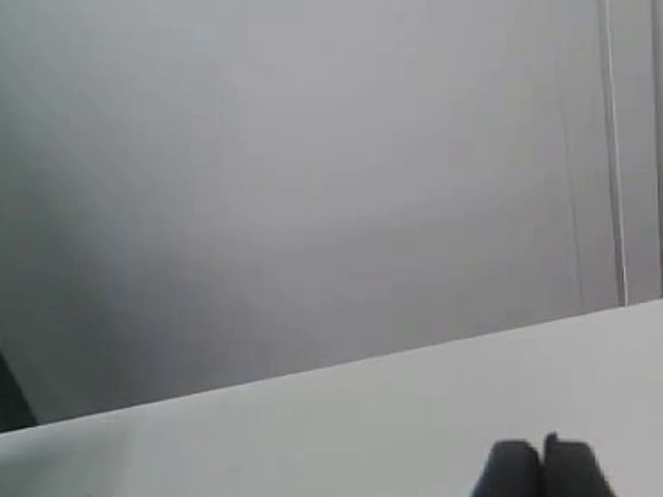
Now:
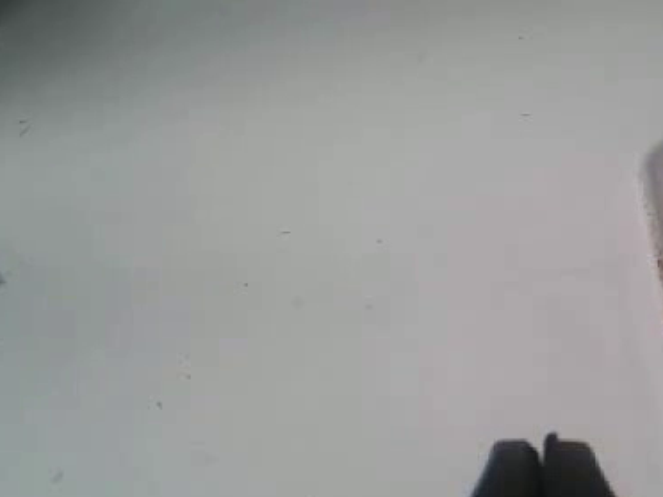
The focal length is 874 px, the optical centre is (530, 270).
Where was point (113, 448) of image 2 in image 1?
out of view
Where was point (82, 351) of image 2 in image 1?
out of view
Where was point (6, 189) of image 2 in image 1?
out of view
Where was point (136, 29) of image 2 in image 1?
out of view
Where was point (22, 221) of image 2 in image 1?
out of view
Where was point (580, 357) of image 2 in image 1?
out of view
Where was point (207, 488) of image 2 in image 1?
out of view
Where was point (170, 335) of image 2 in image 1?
out of view
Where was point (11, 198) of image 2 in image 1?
out of view
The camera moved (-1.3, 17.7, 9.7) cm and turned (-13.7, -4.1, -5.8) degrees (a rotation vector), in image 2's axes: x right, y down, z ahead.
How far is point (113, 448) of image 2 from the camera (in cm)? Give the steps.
Same point in image 1: out of view, so can't triangulate
Depth ≈ 28.9 cm
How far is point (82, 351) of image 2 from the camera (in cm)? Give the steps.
Same point in image 1: out of view, so can't triangulate
Depth ≈ 32.3 cm
